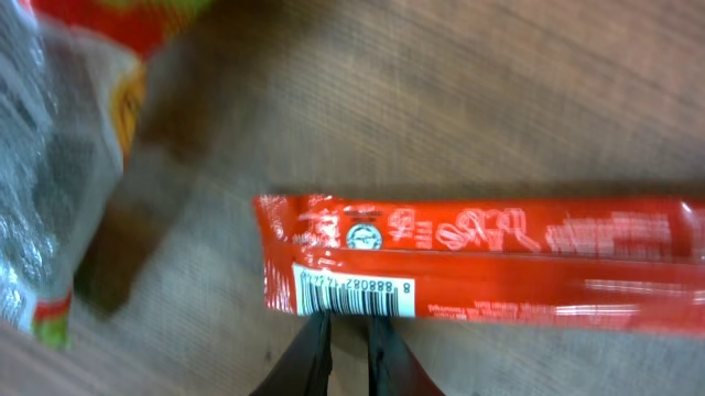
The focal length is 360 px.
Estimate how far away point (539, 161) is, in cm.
8.3
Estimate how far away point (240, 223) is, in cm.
10.0
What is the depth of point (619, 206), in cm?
7.4
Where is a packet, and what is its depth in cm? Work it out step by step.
Pixel: (584, 263)
Edges: (479, 320), (480, 201)
Apparent span = √((480 - 479)² + (320 - 201)²) = 119 px
Actual span ≈ 2.6 cm
Depth = focal length × actual span / apparent span = 360 × 2.6 / 119 = 7.9 cm
